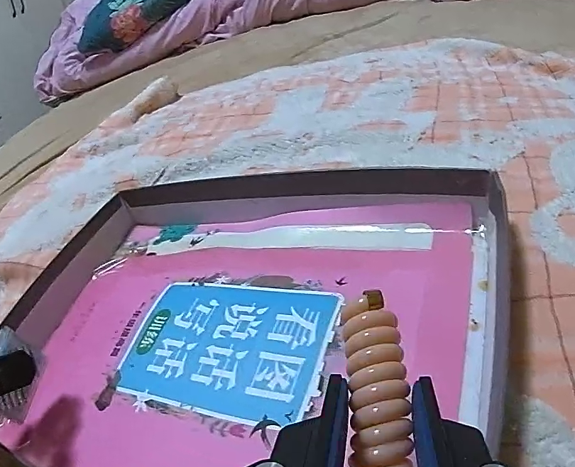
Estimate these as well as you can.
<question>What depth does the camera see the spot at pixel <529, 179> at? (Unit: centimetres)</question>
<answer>Looks like 27.9 centimetres.</answer>
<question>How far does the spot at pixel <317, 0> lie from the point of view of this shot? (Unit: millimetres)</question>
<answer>Depth: 1246 millimetres.</answer>
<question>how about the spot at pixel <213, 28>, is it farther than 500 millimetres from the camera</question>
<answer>Yes</answer>
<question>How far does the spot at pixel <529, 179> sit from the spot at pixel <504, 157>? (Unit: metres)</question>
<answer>Roughly 0.039 metres in a straight line.</answer>
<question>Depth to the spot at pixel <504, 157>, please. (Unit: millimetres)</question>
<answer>Roughly 312 millimetres.</answer>
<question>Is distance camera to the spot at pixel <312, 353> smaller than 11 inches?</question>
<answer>Yes</answer>
